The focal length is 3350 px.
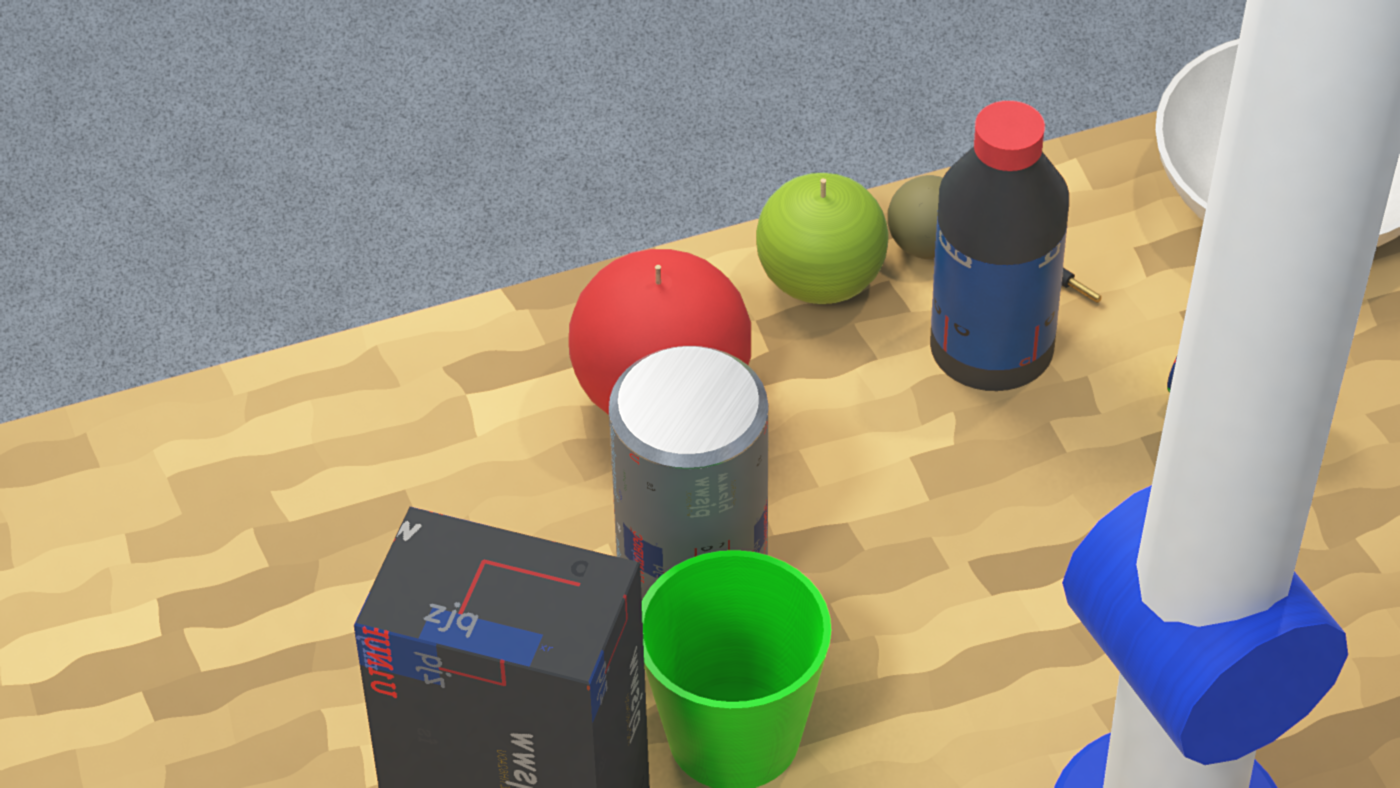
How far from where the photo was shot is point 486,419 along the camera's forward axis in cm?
153.8

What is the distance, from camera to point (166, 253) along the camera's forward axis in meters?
2.902

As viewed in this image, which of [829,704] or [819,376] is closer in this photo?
[829,704]

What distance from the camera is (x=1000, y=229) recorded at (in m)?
1.467

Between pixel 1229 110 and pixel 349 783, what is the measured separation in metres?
0.537

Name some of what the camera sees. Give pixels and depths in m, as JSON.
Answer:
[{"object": "can", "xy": [688, 459], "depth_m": 1.365}, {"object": "bottle", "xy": [999, 254], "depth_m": 1.475}]

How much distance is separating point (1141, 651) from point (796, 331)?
0.384 meters

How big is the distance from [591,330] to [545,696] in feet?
0.895

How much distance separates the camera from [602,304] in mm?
1489

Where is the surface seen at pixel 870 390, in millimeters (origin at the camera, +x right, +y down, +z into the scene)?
(79, -2, 1546)

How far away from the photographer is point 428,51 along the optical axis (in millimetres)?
3061

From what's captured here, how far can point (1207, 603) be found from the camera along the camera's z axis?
47.20 inches

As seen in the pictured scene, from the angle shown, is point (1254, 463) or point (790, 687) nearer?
point (1254, 463)

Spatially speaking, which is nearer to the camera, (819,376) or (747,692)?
(747,692)

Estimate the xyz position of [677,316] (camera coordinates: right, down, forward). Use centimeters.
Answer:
(-1.0, -3.4, 147.9)

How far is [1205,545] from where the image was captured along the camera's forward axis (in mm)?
1178

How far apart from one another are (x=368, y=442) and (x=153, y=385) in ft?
0.354

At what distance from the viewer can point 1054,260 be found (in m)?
1.493
